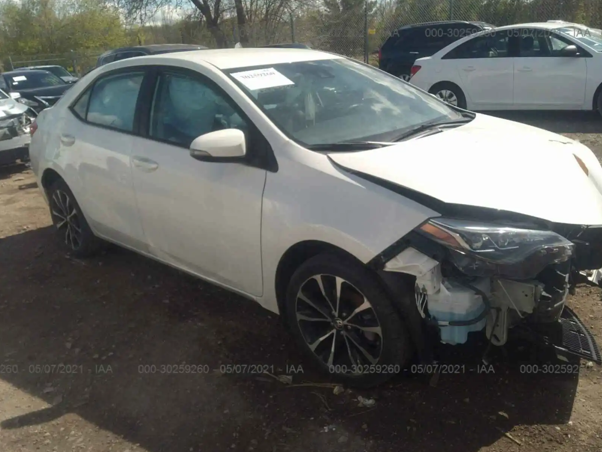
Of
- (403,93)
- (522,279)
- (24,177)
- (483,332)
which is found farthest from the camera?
(24,177)

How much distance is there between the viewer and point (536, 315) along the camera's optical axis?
269cm

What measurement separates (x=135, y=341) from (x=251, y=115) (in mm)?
1654

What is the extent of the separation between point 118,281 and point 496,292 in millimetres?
3145

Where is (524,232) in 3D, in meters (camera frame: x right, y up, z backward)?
(0.99, -0.03, -2.55)

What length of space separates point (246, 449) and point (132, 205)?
2040 mm

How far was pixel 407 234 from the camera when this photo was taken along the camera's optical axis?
2.62 metres

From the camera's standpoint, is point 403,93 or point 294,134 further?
point 403,93

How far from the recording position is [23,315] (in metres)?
4.32

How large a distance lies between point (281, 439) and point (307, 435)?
12 centimetres

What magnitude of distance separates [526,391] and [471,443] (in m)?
0.50

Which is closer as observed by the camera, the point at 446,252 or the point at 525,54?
the point at 446,252

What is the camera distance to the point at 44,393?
11.1 feet

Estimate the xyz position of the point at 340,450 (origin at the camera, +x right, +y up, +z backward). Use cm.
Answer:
(18, -104, -269)

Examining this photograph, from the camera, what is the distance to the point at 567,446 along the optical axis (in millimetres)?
2579

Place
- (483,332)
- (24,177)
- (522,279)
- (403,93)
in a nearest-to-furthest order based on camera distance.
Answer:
(522,279) < (483,332) < (403,93) < (24,177)

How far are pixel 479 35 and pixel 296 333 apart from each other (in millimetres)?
8362

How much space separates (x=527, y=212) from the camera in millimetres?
2633

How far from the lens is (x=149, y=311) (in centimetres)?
418

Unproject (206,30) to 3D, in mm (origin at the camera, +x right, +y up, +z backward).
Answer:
(-3456, 7164, -21608)

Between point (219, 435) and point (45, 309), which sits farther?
point (45, 309)

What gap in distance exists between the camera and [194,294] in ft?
14.3

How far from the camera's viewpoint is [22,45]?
128 ft
